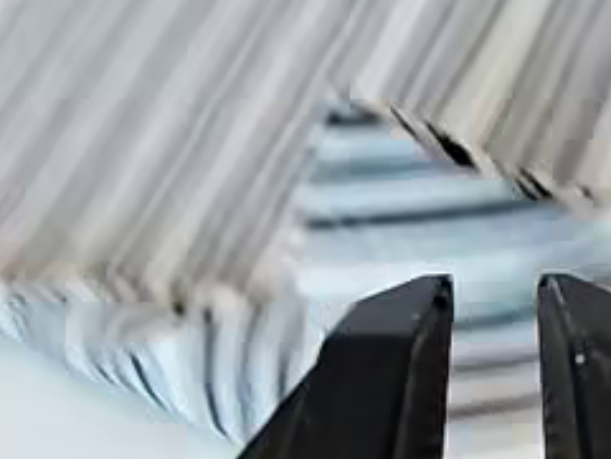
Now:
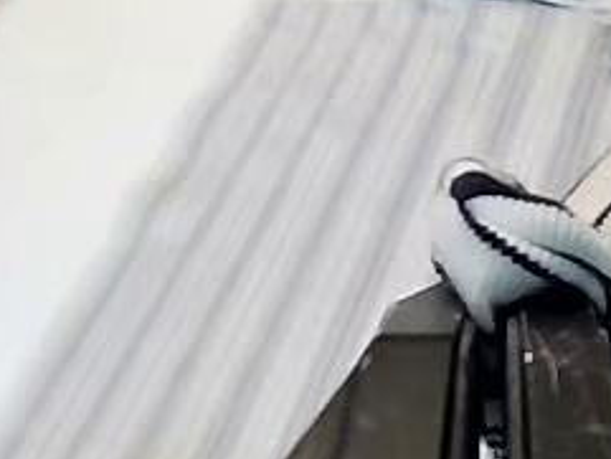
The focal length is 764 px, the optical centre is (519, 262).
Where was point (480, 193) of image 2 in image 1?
moved
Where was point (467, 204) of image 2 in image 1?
moved
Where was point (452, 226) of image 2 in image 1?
moved
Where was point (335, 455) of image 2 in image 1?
on the gripper
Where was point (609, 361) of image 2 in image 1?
on the gripper
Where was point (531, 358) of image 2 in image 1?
on the gripper
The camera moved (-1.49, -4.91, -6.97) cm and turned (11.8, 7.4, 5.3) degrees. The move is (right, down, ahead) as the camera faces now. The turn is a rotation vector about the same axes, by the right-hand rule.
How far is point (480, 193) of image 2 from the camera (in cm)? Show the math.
Match in image 1: it moved, so can't triangulate
Depth ≈ 9.0 cm
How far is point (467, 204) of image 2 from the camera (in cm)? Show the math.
Match in image 1: it moved, so can't triangulate
Depth ≈ 8.8 cm
